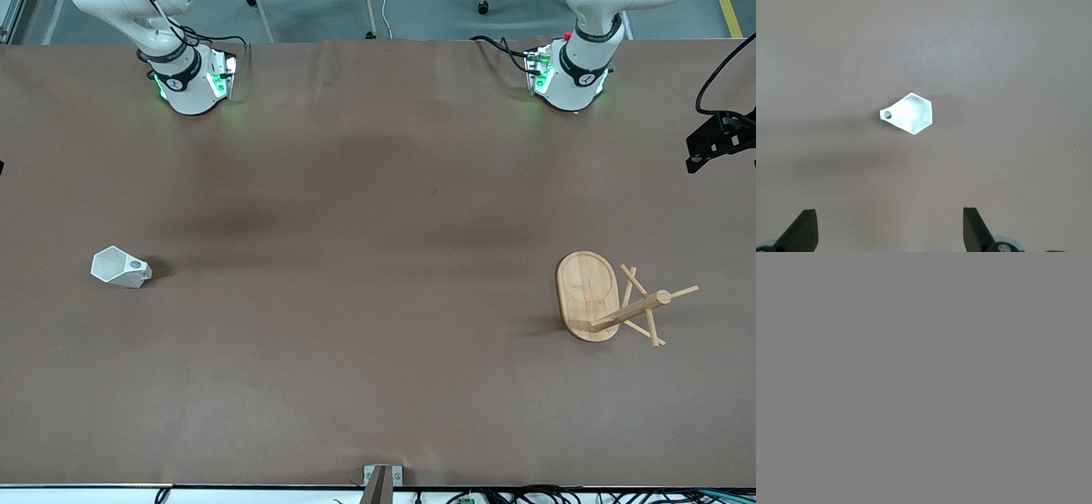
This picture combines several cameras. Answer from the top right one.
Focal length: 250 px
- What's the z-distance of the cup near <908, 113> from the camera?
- Approximately 23.8 inches
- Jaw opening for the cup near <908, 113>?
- Approximately 3.9 inches
